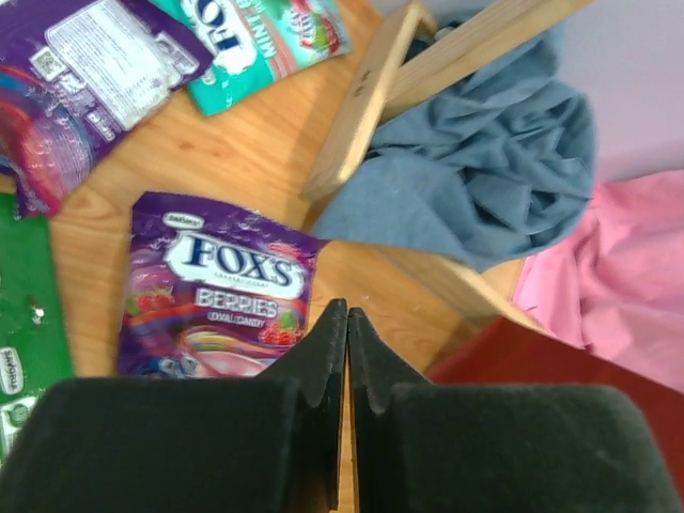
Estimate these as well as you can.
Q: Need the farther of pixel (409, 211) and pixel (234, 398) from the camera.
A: Pixel (409, 211)
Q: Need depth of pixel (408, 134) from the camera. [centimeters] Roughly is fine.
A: ~36 cm
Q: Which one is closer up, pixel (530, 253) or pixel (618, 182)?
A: Pixel (530, 253)
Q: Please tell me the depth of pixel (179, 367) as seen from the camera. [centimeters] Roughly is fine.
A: ~24 cm
